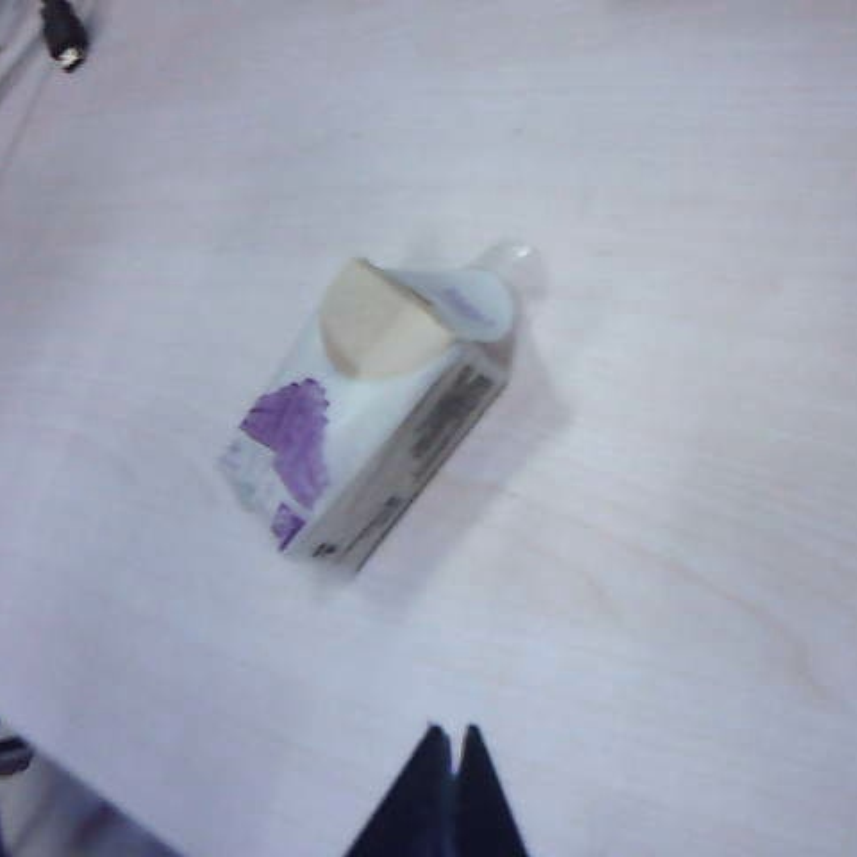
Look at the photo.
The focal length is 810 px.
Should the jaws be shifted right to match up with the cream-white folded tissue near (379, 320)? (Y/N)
N
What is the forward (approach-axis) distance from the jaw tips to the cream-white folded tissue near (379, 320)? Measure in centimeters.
~13.8 centimeters
